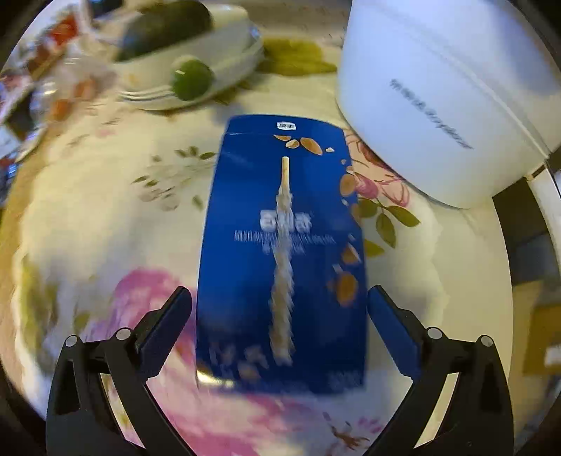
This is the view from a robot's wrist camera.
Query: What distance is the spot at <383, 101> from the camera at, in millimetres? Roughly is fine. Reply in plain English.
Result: It's about 121 mm away.
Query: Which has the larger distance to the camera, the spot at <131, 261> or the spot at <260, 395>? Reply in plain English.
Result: The spot at <131, 261>.
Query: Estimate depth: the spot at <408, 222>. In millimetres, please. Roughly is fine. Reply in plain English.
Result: 149 mm or so.
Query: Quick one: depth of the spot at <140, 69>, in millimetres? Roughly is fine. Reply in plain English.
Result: 113 mm, roughly.
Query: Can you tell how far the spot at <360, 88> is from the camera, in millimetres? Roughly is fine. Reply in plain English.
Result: The spot at <360, 88> sits about 136 mm away.
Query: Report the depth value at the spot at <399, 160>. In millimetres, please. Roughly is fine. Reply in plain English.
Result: Roughly 144 mm from the viewpoint.
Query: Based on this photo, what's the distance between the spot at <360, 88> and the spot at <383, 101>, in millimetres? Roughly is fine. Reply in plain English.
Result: Looks like 27 mm.
